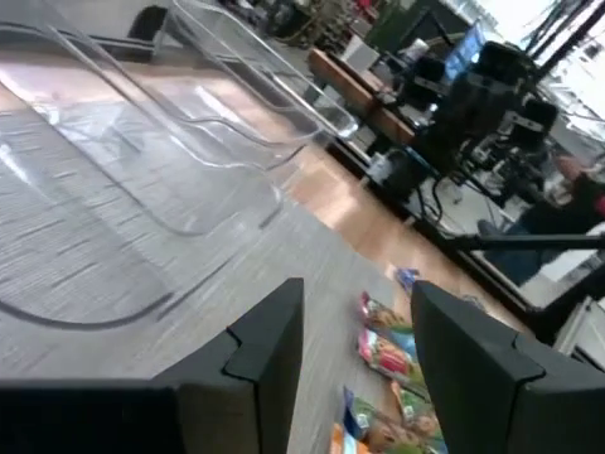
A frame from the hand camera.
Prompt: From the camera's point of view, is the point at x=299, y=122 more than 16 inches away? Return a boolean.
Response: true

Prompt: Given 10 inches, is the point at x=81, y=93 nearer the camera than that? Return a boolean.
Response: false

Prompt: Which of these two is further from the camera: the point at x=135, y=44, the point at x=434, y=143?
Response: My answer is the point at x=434, y=143.

